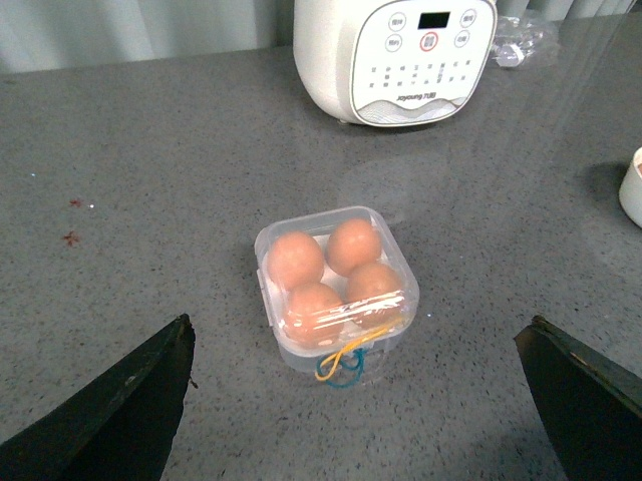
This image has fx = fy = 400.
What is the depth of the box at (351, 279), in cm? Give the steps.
Actual size: about 9.9 cm
Edge pixels: (264, 305), (407, 264)
Size in pixels = sqrt((407 - 264)^2 + (305 - 264)^2) = 149 px
Depth = focal length * actual size / size in pixels = 400 * 9.9 / 149 = 26.6 cm
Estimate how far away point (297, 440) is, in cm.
25.2
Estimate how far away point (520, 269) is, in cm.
35.3
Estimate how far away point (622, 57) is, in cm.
65.6
